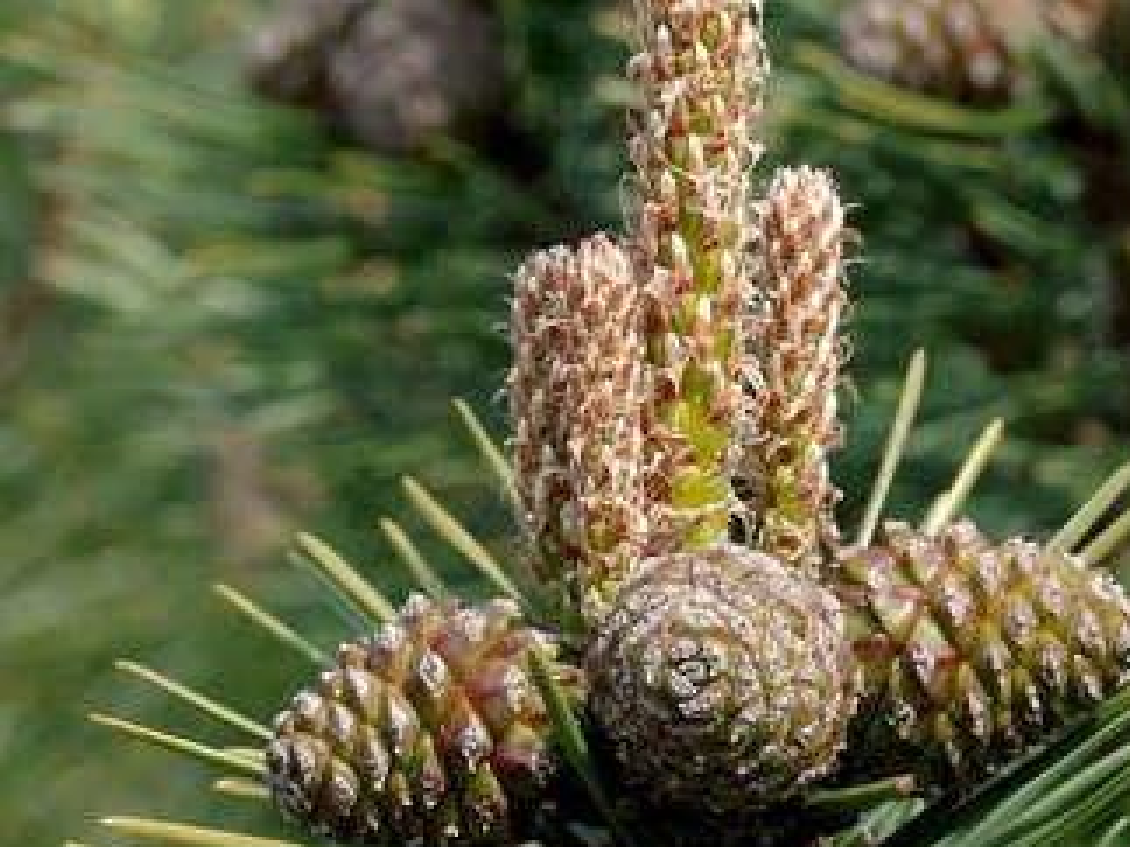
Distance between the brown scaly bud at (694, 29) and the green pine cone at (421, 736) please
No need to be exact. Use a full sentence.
The straight-line distance between the brown scaly bud at (694, 29) and the green pine cone at (421, 736) is 8 cm.

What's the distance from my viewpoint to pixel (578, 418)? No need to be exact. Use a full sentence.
The z-distance from the camera to pixel (578, 418) is 45 cm.

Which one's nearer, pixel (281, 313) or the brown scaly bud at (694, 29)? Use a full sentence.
Checking pixel (281, 313) against the brown scaly bud at (694, 29), the one with less depth is the brown scaly bud at (694, 29).

